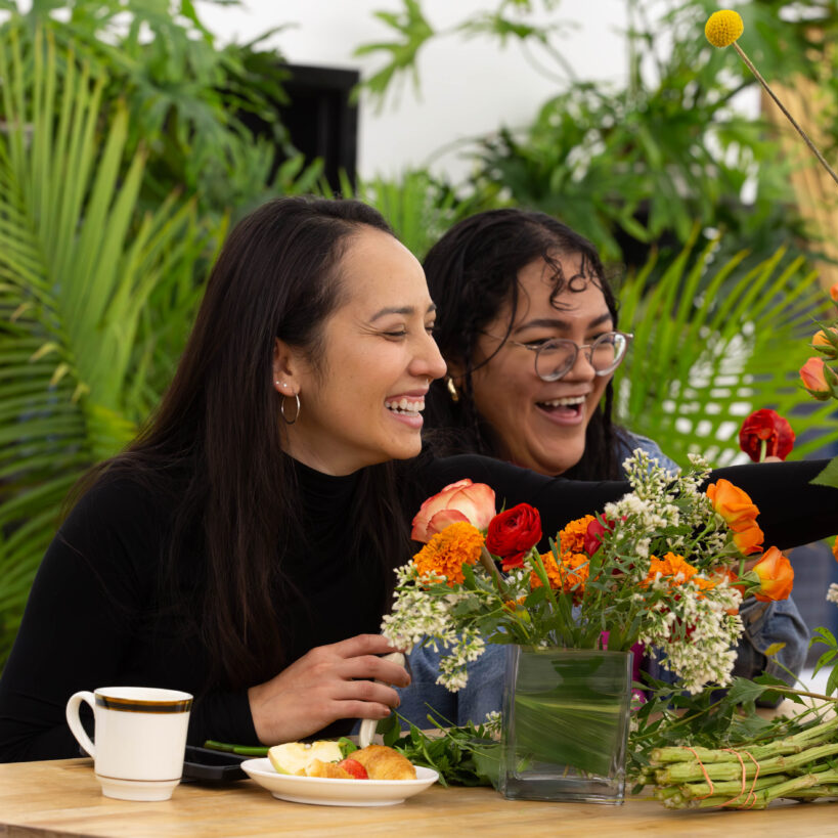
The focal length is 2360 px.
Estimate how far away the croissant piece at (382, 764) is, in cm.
193.7
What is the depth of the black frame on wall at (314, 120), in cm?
611.7
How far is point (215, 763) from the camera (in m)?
1.984
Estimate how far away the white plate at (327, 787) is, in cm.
189.9
